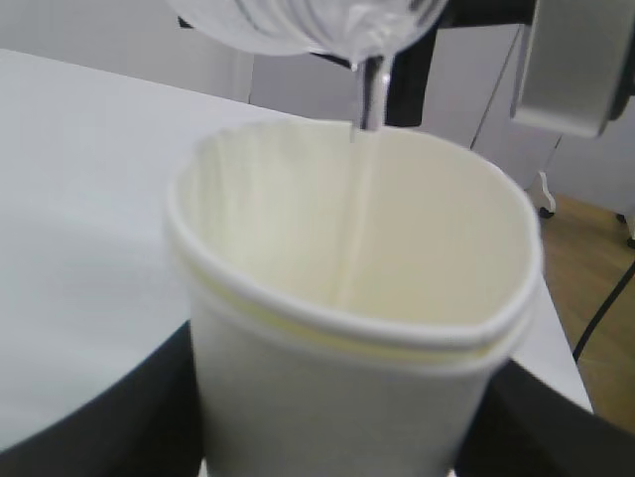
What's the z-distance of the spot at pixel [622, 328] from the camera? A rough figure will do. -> 1.4 m
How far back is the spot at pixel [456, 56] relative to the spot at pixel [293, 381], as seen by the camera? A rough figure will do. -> 1.6 m
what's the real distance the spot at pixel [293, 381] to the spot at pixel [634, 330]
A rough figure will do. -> 1.7 m
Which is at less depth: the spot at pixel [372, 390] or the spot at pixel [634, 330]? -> the spot at pixel [372, 390]
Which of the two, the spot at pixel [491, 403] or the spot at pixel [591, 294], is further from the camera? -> the spot at pixel [591, 294]
